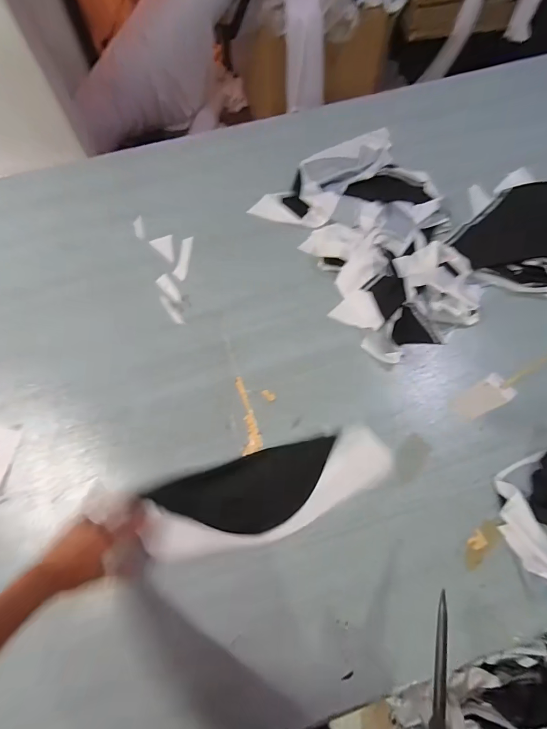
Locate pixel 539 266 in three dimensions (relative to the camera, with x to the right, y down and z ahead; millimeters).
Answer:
(577, -213, 804)

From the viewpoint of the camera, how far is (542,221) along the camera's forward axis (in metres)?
0.987

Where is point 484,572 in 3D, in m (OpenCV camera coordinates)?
(0.347, 0.343, 0.609)

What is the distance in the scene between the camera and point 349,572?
61.9 cm

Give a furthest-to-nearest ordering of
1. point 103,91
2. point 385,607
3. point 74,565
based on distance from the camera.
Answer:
point 103,91
point 385,607
point 74,565

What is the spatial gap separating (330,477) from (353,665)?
275 millimetres

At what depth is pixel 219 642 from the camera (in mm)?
595

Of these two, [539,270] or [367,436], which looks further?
[539,270]

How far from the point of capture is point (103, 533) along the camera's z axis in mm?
546

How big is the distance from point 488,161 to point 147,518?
46.07 inches

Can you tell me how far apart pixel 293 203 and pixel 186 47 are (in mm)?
1540

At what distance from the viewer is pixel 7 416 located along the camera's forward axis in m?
0.717

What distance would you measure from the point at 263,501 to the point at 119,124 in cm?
193.7

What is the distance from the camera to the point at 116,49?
5.726 ft

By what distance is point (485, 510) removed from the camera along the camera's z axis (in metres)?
0.639

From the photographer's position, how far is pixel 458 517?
2.092 ft

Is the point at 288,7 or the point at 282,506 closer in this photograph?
the point at 282,506

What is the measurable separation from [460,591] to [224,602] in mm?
389

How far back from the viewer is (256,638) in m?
0.597

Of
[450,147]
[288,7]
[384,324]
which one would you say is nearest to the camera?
[384,324]

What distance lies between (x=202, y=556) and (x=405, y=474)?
383 millimetres

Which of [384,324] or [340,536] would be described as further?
[384,324]

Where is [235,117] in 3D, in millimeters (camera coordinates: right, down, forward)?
(-229, -1497, 2239)
